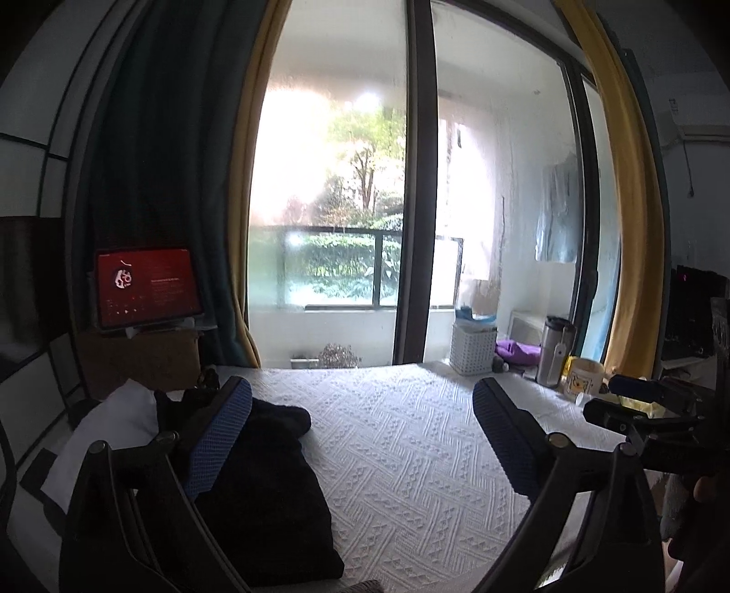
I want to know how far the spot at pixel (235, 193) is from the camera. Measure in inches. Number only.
18.5
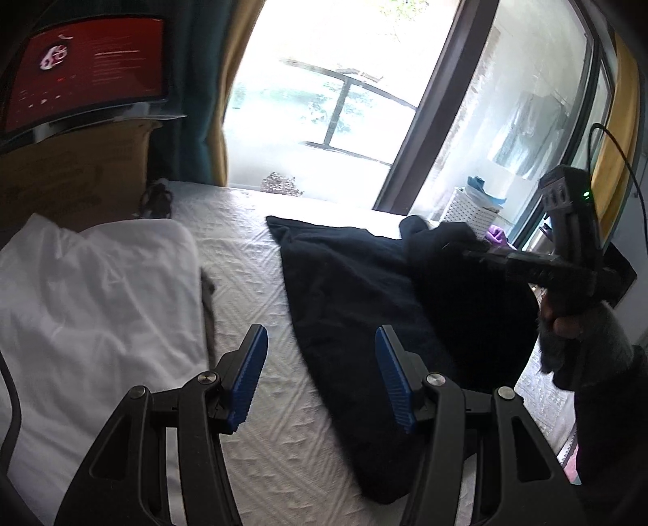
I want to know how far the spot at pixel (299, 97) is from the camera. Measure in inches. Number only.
56.7
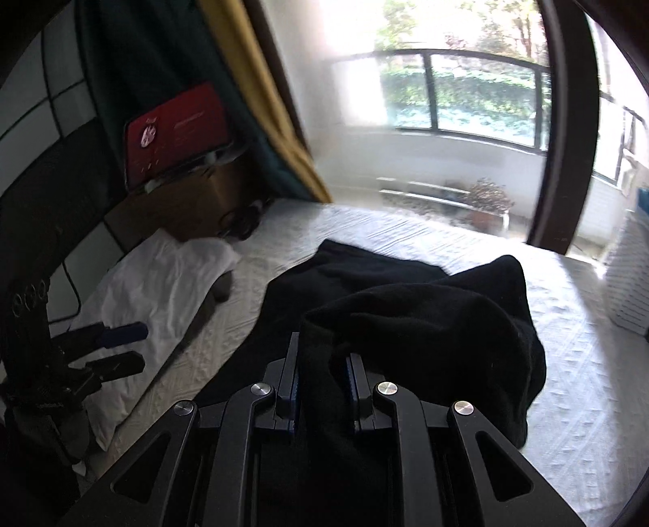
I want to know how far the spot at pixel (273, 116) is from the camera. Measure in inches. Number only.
12.5
